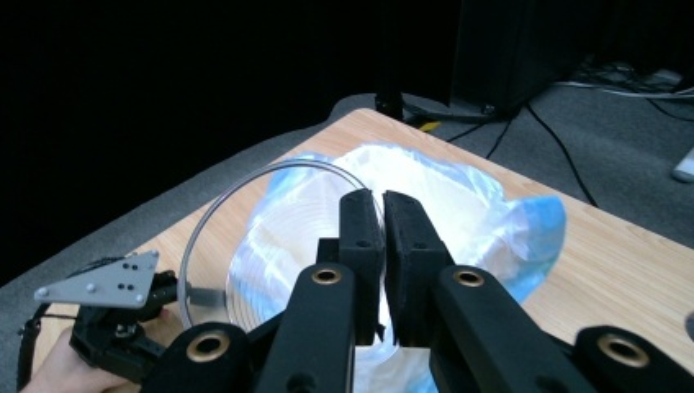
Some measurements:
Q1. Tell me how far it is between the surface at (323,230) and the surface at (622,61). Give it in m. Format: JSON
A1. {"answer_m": 2.07}

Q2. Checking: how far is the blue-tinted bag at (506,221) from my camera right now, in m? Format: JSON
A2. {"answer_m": 0.24}

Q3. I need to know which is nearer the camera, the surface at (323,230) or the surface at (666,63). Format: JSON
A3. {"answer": "surface at (323,230)"}

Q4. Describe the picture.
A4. A black gripper reaches over a wooden table with a metal hoop and translucent plastic on it, while a hand and another black device with a grey plate are at the left.

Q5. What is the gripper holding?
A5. It appears to be gripping the rim of a round metal hoop.

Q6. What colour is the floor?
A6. The floor is grey.

